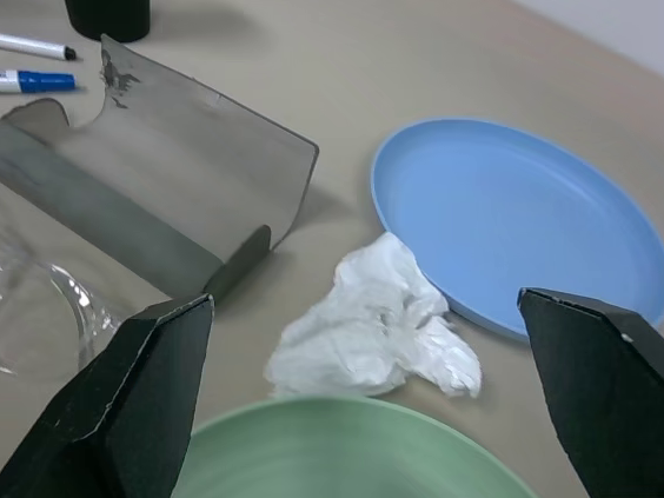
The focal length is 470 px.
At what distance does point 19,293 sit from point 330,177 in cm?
17.4

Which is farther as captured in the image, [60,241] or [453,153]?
[453,153]

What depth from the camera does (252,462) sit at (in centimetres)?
16.9

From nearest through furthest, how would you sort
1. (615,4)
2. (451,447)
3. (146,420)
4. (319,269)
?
(146,420)
(451,447)
(319,269)
(615,4)

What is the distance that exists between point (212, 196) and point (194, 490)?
0.148m

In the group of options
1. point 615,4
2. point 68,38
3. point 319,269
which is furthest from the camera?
point 615,4

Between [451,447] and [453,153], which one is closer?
[451,447]

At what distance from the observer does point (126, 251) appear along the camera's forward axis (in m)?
0.203

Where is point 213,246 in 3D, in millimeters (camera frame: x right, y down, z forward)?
(-58, -1, 226)

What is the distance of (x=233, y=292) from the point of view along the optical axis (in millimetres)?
215

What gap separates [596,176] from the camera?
33.5 cm

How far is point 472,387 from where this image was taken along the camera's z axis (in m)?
0.192

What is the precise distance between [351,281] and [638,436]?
0.159m

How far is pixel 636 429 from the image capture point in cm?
6.8

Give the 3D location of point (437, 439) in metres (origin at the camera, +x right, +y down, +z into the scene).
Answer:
(0.042, 0.076, 0.184)

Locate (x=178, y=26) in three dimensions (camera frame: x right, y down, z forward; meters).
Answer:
(-0.122, -0.176, 0.362)

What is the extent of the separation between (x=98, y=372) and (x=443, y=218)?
24.6 cm

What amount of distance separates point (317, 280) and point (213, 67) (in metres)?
0.197

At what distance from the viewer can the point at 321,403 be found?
181 millimetres

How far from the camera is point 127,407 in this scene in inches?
2.42

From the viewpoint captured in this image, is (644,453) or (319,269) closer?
(644,453)

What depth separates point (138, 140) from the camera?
0.872 feet

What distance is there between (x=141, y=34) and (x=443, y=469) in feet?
1.149
